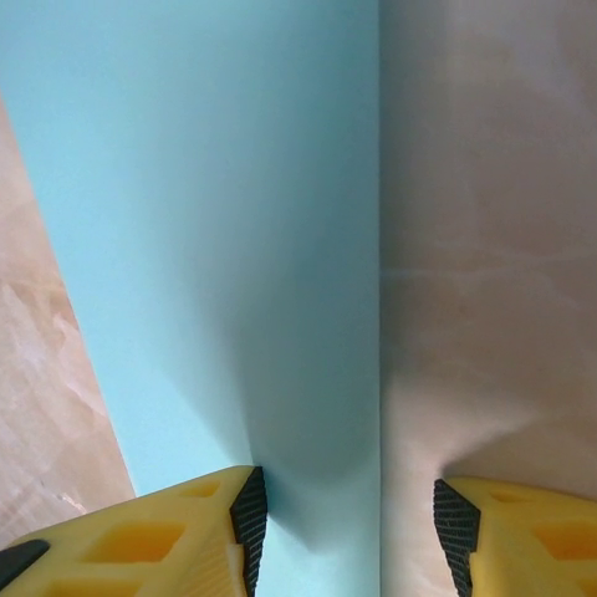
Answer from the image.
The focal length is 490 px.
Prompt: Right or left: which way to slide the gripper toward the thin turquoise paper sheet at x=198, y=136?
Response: Left

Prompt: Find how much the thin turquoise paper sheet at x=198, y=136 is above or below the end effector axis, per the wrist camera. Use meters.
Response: 0.062 m up

